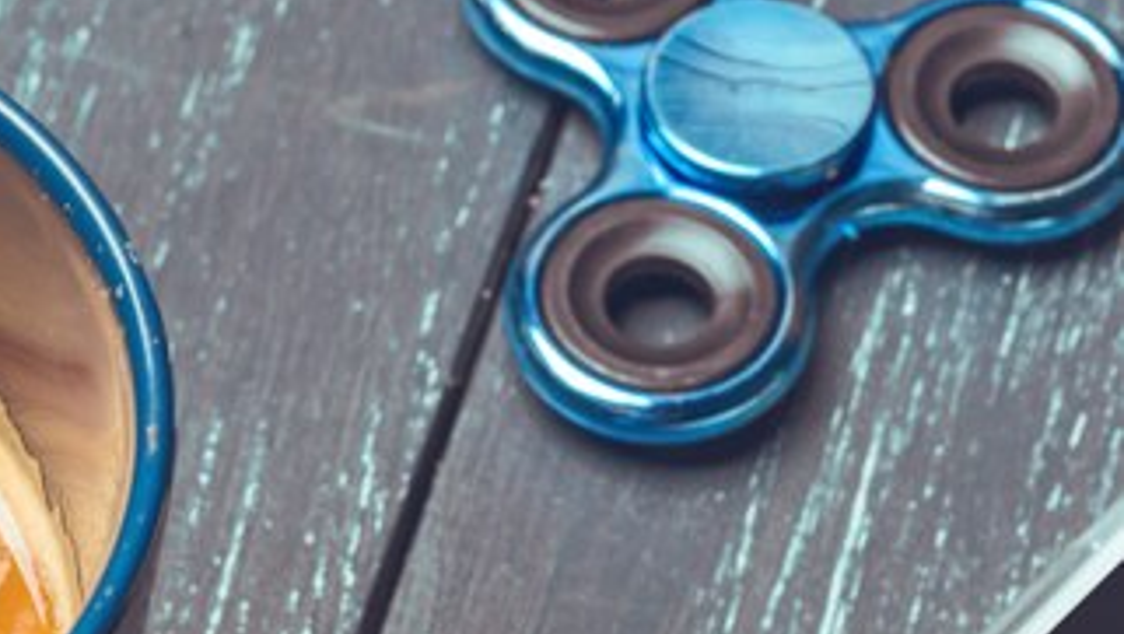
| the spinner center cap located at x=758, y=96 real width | 0.02 m |
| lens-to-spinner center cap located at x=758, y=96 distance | 0.49 m |
